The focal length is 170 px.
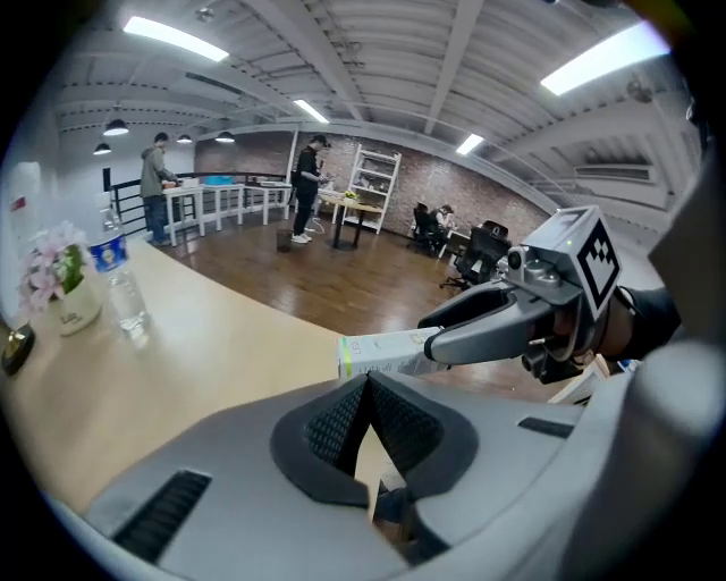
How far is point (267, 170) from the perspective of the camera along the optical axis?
410.2 cm

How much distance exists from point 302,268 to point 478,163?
4.816 m

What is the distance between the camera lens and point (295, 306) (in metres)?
1.378

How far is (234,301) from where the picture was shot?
0.300 metres

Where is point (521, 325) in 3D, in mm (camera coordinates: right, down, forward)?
(104, 27, 89)

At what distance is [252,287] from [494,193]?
5.589 m

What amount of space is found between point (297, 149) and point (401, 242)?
154.36 inches

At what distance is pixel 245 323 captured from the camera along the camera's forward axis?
26.5 centimetres

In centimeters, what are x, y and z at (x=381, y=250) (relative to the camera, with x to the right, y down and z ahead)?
(31.9, -65.3, 314.8)

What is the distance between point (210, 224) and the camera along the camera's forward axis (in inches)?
97.93

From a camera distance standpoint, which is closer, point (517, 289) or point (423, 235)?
point (517, 289)

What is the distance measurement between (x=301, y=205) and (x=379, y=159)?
9.157 feet

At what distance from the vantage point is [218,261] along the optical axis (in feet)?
5.308

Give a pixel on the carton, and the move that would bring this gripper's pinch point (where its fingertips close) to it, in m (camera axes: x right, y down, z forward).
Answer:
(381,351), offset (0.004, -0.006, 0.009)

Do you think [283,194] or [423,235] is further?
[283,194]

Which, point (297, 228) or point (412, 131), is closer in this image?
point (297, 228)

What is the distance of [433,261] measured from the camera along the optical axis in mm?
3392

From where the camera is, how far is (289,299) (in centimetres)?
144.1
